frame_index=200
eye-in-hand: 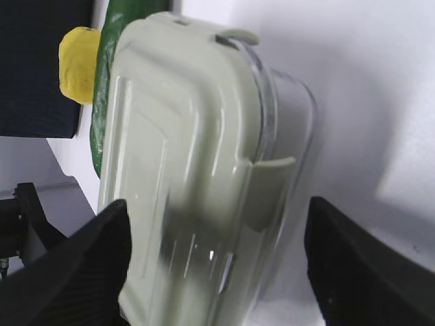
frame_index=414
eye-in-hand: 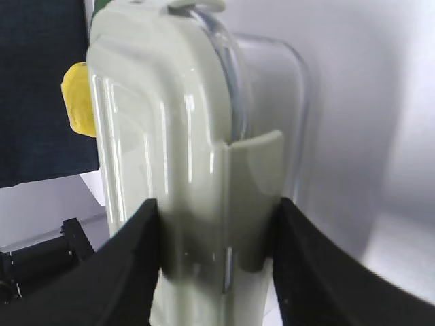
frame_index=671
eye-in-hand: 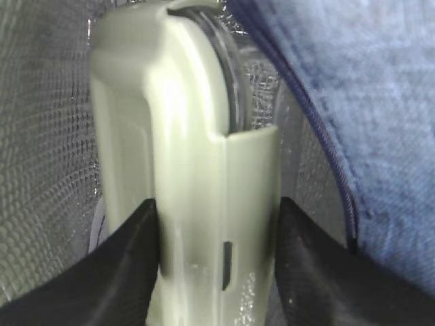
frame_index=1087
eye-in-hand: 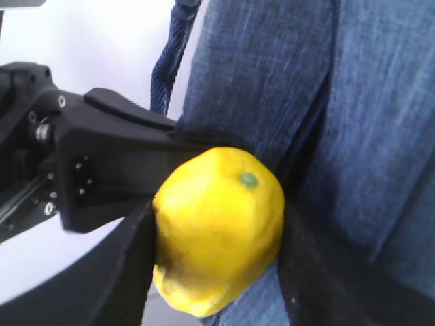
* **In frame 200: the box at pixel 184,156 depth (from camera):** 0.109 m
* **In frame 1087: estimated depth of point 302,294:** 0.095 m
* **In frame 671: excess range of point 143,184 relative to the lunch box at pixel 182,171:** 0.031 m
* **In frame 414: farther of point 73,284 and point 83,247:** point 83,247
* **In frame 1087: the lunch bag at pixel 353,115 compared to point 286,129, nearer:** the lunch bag at pixel 353,115
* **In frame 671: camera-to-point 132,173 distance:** 0.130 m
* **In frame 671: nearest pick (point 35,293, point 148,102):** point 35,293
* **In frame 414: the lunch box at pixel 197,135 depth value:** 0.086 m
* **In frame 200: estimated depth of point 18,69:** 0.335 m
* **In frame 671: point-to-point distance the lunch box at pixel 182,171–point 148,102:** 0.022 m
